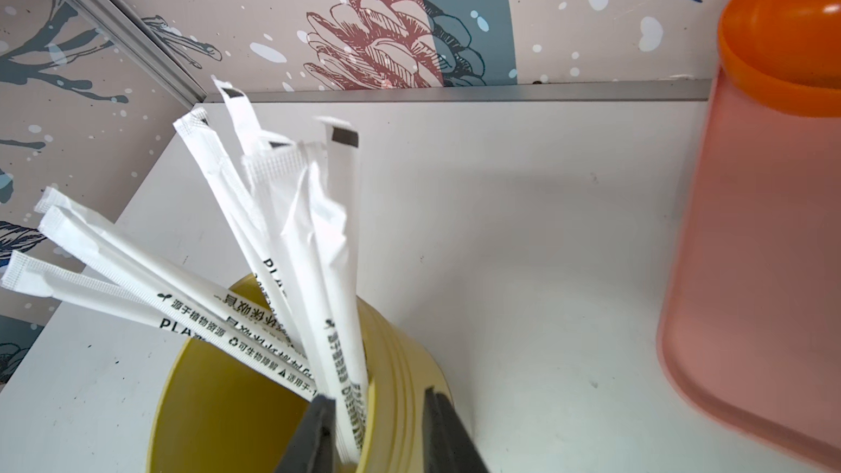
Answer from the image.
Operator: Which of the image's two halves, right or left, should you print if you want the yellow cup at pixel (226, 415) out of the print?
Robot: Right
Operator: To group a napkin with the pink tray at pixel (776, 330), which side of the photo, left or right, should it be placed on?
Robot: Right
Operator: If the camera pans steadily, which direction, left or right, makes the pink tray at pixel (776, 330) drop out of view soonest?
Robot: Left
